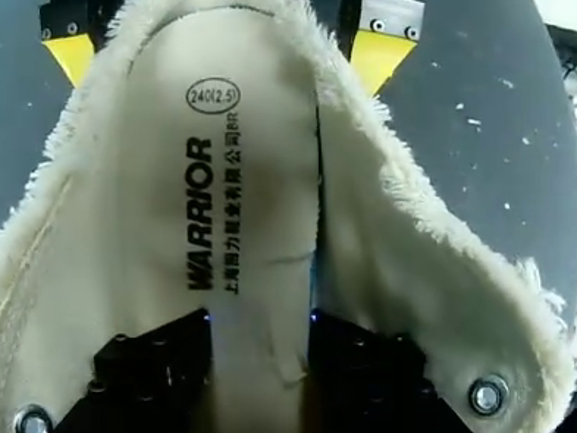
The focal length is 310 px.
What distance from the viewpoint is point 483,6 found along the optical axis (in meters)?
0.12

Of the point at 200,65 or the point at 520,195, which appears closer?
the point at 200,65

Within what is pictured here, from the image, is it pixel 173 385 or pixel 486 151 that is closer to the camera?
pixel 173 385

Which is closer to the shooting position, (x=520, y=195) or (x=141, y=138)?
(x=141, y=138)

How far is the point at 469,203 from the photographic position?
0.13 metres

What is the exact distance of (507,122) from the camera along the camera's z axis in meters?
0.13

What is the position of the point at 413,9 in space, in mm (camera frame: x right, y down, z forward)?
(40, -63, 74)

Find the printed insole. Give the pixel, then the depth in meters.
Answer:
(238, 182), 0.098 meters

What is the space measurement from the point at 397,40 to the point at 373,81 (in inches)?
0.63

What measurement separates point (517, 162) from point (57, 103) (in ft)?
0.76

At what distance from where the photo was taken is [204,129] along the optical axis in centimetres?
9.5

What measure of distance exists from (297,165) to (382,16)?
0.179 feet

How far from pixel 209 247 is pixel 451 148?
0.368ft

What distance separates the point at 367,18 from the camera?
76 mm

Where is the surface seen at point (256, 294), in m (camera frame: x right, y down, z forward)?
(-0.011, 0.026, 0.103)

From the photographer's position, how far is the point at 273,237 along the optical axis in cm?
10.1

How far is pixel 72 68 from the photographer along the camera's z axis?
73 mm

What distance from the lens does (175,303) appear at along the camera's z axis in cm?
9.9
